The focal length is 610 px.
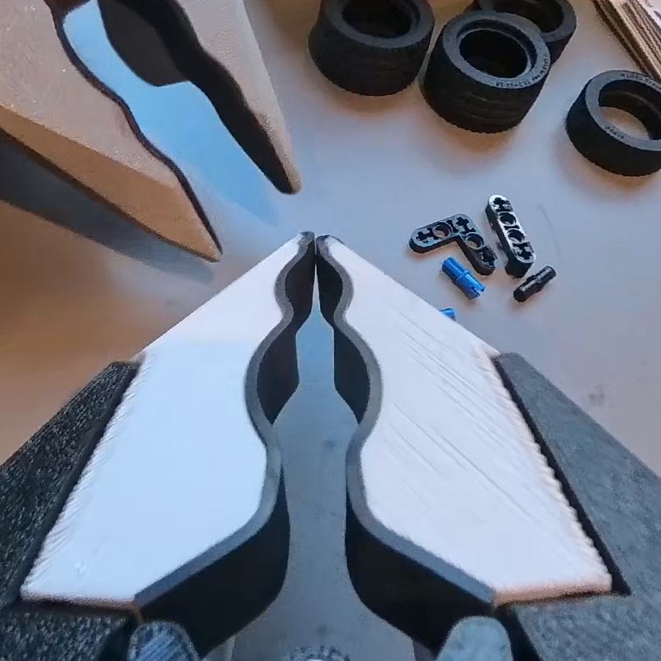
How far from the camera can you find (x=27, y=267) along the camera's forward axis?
0.182 meters

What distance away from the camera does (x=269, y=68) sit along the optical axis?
232 mm

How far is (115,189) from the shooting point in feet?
0.471

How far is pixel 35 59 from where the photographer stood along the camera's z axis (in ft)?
0.423

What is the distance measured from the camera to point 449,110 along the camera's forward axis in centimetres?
22.8
